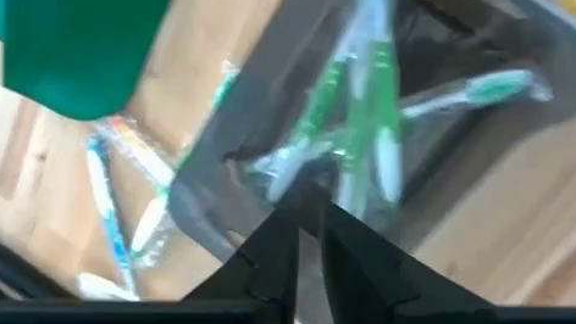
Q1. The spot at (356, 1) and the spot at (554, 208): which of them is farther from the lens?
A1. the spot at (554, 208)

Q2. Depth reading at the spot at (75, 228)? No need to be exact. Spell it out.
A2. fourteen inches

Q3. Give the range difference of the spot at (193, 43) relative to the spot at (524, 83). No need to be exact. Spell it out.
A3. three inches

Q4. Let me check the distance from the spot at (193, 43) to the spot at (356, 1). No need to be exact. Spell it out.
A4. five inches

Q5. More than 4.1 inches between the camera and the spot at (427, 43)?
A5. yes

Q6. Based on this photo, what's the distance between the spot at (75, 228) and the spot at (554, 208)? No need to be exact. Spell it out.
A6. fifteen inches

